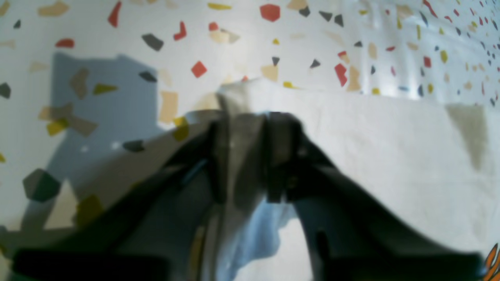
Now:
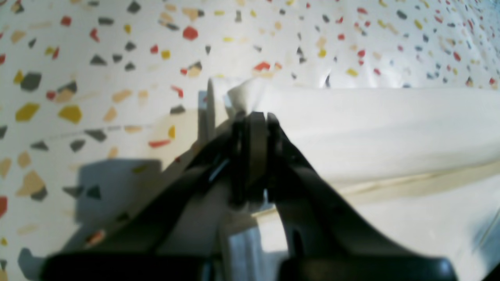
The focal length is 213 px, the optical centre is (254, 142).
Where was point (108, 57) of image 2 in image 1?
out of view
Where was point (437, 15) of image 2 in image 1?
out of view
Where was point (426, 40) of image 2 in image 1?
out of view
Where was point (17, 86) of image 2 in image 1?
out of view
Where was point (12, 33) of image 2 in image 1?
out of view
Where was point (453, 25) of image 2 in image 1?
out of view
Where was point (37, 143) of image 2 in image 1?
out of view
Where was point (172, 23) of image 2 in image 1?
out of view
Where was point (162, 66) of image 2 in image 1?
out of view
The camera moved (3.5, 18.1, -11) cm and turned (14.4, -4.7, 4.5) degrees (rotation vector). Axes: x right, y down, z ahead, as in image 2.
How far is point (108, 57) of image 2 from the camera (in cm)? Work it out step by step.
Match in image 1: out of view, so can't triangulate
Estimated depth ≈ 15.1 cm
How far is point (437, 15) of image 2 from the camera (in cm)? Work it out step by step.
Match in image 1: out of view, so can't triangulate
Estimated depth ≈ 25.9 cm
